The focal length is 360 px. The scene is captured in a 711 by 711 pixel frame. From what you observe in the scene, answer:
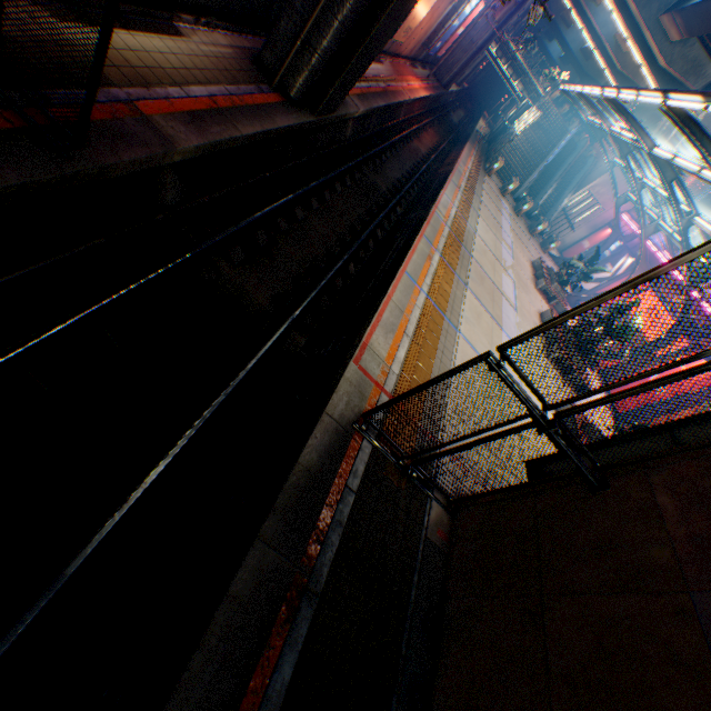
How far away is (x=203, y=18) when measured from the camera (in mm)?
8055

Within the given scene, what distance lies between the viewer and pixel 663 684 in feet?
10.5

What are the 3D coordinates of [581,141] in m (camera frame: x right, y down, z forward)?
(23.35, -22.09, 36.72)

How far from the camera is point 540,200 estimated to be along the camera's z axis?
1289 inches

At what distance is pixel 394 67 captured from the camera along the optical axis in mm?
22109

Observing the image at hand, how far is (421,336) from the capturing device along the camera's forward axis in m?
8.66

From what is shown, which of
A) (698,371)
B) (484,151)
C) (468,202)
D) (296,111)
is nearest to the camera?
(698,371)

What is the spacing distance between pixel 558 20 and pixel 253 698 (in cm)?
7881

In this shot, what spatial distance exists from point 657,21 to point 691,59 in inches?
157

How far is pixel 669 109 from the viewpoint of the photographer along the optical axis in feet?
29.1

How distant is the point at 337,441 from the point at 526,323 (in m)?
13.4

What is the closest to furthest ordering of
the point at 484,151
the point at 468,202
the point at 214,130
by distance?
1. the point at 214,130
2. the point at 468,202
3. the point at 484,151

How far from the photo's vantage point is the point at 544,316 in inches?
706

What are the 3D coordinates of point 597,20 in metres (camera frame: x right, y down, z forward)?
(25.17, -34.89, 37.03)

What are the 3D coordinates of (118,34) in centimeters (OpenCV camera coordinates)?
(-406, -549, 609)

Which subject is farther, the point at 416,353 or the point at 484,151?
the point at 484,151

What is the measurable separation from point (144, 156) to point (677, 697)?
871 centimetres

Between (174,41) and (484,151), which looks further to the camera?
(484,151)

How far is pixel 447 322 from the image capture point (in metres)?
10.1

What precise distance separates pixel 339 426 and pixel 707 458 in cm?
462

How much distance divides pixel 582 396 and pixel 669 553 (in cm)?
183

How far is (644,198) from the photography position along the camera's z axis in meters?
32.9

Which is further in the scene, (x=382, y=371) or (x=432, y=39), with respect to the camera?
(x=432, y=39)
